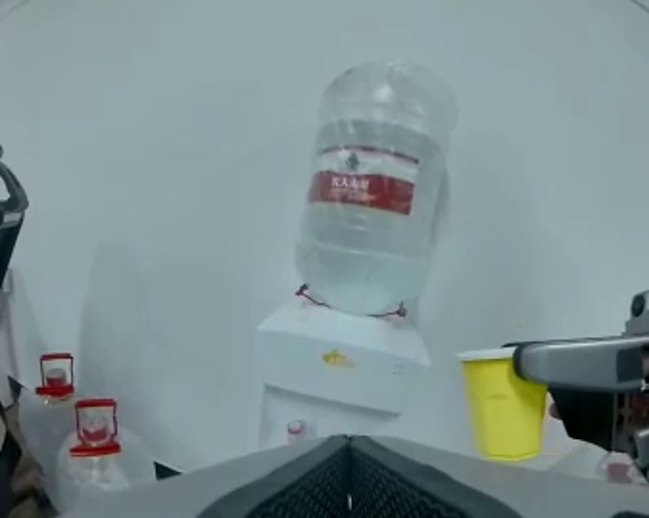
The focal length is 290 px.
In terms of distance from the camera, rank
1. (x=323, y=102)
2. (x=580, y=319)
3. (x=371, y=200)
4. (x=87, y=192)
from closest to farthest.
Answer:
(x=371, y=200)
(x=323, y=102)
(x=580, y=319)
(x=87, y=192)

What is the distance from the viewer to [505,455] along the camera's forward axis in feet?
0.474

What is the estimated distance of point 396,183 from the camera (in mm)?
460

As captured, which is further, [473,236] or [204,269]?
[204,269]

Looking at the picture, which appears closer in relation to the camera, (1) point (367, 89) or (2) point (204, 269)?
(1) point (367, 89)

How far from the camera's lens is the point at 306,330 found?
45.7 centimetres

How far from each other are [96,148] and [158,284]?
0.545 m

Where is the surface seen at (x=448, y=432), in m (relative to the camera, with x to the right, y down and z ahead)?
(0.350, 0.489, 0.687)

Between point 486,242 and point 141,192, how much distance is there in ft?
3.258

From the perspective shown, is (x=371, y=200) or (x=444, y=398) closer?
(x=371, y=200)

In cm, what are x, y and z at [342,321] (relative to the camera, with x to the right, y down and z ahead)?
(3.2, 11.1, 50.6)

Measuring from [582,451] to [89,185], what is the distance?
6.205 ft

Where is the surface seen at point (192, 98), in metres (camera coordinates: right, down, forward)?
(-0.388, -0.480, 0.786)

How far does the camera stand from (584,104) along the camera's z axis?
0.609 metres

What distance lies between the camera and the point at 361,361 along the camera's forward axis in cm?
42.9

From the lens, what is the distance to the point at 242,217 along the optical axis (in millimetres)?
765

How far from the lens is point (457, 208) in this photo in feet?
2.234

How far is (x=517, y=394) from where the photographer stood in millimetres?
149

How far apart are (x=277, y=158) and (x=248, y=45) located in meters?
0.378

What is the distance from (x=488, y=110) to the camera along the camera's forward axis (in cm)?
66.0

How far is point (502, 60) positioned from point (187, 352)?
1231mm

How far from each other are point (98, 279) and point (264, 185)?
2.203 feet

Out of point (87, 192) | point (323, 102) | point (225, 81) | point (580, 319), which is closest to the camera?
point (323, 102)
